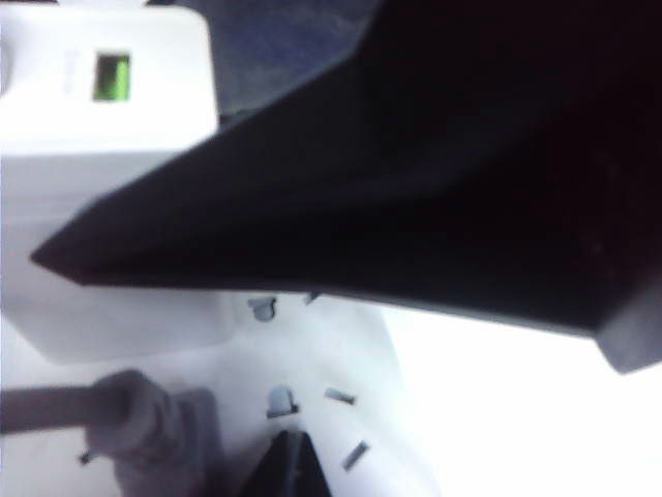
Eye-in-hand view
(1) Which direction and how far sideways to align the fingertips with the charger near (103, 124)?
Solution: left: 1.8 cm
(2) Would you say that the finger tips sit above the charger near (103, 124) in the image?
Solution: no
